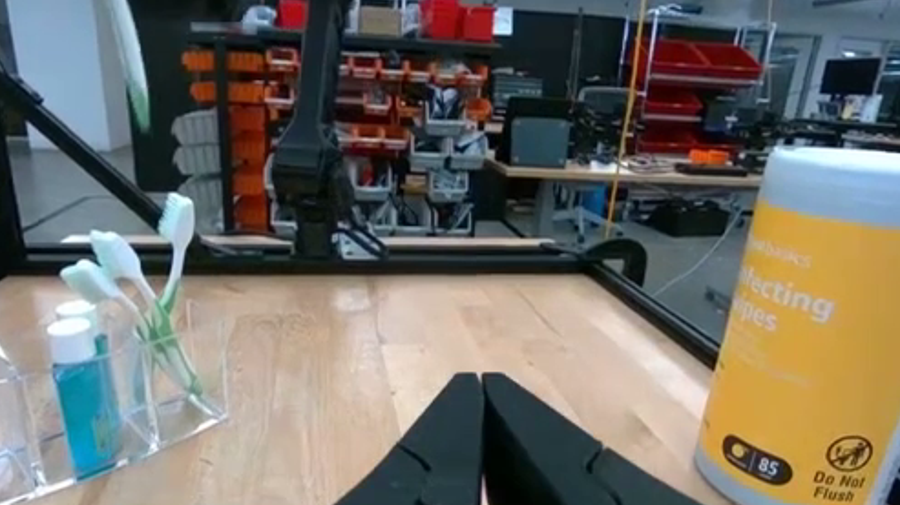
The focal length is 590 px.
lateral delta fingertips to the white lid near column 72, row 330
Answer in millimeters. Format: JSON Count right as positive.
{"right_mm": -207}

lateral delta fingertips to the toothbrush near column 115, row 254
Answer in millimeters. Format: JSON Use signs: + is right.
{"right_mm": -164}

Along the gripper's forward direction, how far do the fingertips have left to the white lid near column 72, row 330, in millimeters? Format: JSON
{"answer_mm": 205}

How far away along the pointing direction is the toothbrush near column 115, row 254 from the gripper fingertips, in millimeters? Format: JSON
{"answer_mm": 188}

